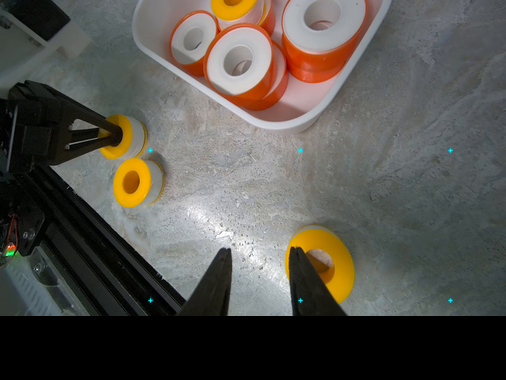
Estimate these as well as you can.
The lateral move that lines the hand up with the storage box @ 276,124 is 0.6 inches right.
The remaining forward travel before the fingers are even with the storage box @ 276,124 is 2.8 inches.
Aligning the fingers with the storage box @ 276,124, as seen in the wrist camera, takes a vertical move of 1.8 inches up.
